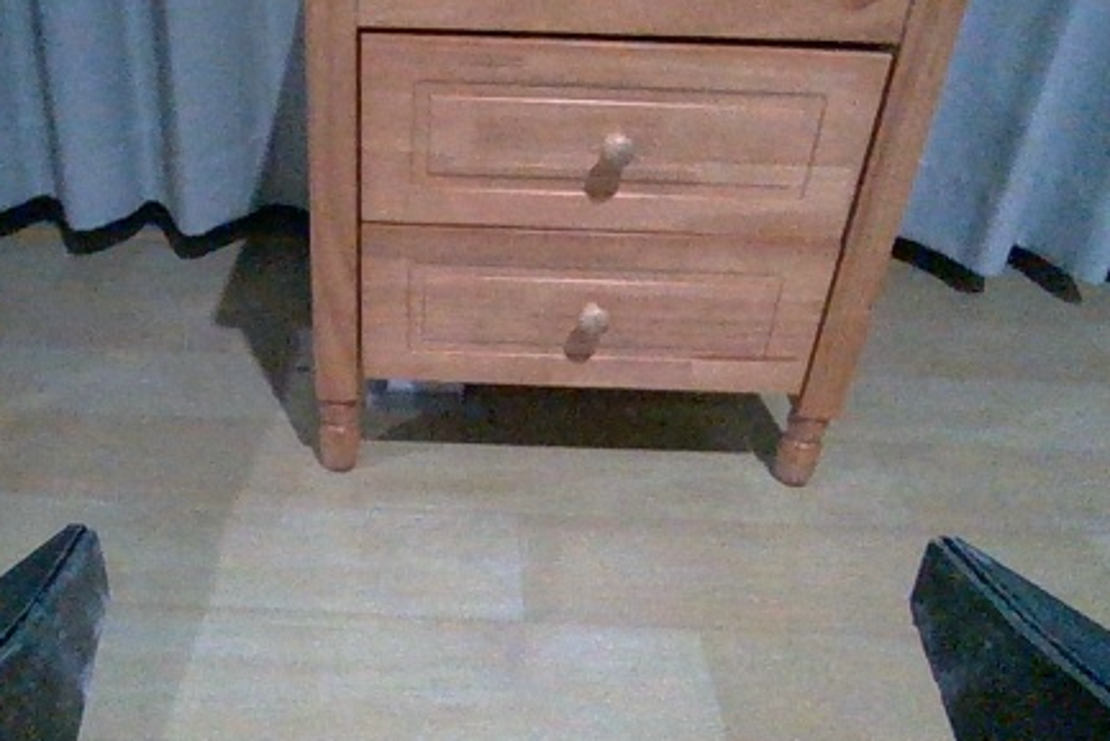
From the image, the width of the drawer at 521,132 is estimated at 13.7cm.
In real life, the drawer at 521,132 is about 35.7cm long.
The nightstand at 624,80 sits 71.5cm from the camera.
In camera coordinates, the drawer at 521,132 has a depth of 73.5cm.
